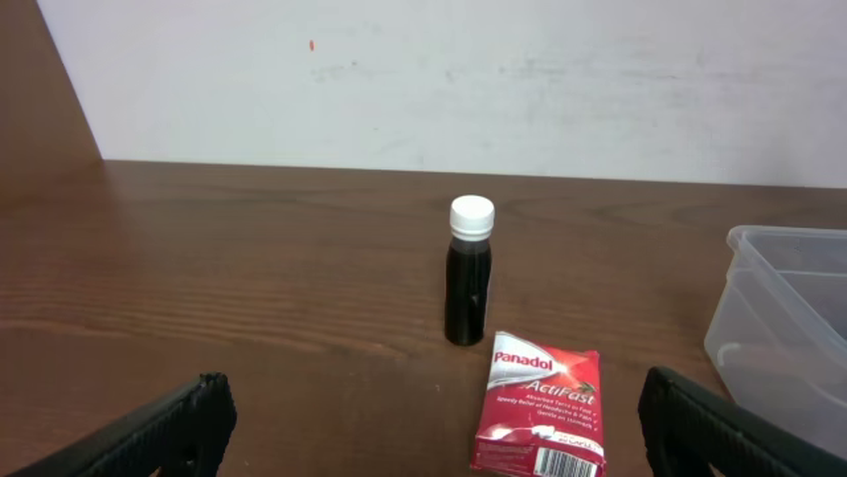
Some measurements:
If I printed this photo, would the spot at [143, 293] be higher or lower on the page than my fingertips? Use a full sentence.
In the photo, the spot at [143, 293] appears higher than the fingertips.
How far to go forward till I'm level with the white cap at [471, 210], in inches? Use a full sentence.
Measured along the approach axis, the fingertips are short of the white cap at [471, 210] by 7.7 inches.
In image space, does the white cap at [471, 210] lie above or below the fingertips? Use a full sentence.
In the image, the white cap at [471, 210] is above the fingertips.
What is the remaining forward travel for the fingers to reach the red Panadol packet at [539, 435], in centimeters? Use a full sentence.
In the pointing direction, the distance still to close between the jaws and the red Panadol packet at [539, 435] is 9.1 centimeters.
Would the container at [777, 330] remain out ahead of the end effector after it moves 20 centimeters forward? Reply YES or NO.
NO.
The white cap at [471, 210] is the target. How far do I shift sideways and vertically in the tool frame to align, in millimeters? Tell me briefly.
Go 30 millimeters to the right and 36 millimeters down.
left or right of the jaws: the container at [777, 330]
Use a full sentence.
Relative to the gripper, the container at [777, 330] is on the right.
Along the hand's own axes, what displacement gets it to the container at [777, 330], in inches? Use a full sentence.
It's 8.1 inches to the right, 3.4 inches down and 5.1 inches forward in the gripper's frame.
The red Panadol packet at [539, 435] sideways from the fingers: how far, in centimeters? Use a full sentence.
Lining my fingers up with the red Panadol packet at [539, 435] takes a sideways move of 6.2 centimeters to the right.
